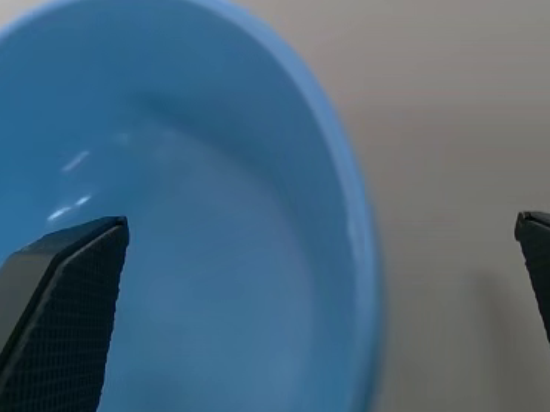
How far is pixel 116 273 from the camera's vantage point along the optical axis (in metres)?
0.098

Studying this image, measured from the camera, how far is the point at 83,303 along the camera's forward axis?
0.081m

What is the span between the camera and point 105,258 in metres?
0.092

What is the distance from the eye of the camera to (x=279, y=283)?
0.129 m

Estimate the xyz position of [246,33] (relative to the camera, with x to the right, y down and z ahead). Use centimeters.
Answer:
(-0.6, -3.6, 12.1)

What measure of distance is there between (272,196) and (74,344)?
6.8cm

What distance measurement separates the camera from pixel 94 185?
0.167 metres

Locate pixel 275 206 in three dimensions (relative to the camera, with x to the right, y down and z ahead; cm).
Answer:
(0.0, 0.0, 13.6)

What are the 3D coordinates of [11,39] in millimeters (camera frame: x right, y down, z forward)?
(-68, -43, 148)

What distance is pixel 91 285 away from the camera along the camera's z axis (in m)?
0.084

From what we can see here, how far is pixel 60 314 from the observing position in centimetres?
7.2

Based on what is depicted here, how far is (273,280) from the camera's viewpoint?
0.428ft

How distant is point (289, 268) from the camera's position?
12.9 centimetres
